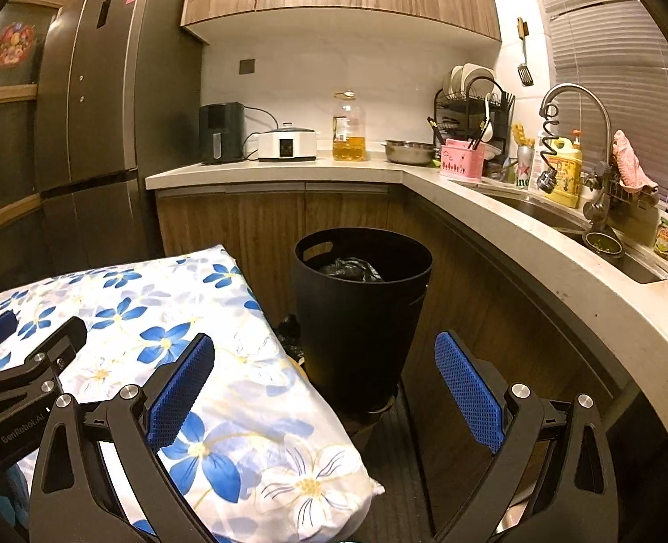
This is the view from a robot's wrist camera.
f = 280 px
(1) Ranking pixel 289,476 and pixel 335,254 by distance from the camera, which comes out farther?
Solution: pixel 335,254
(2) As seen in the photo, which lies farther from the camera: pixel 140,212 or pixel 199,45?
Solution: pixel 199,45
(3) Report the depth value at pixel 333,27.
Solution: around 95.9 centimeters
(4) distance from camera to pixel 312,245?
Solution: around 50.2 centimeters
(5) In this picture, how far from the camera is pixel 488,111?
Solution: around 84.5 centimeters
(6) Please determine how far apart pixel 488,111 and pixel 335,254 are.
Solution: around 93.6 centimeters
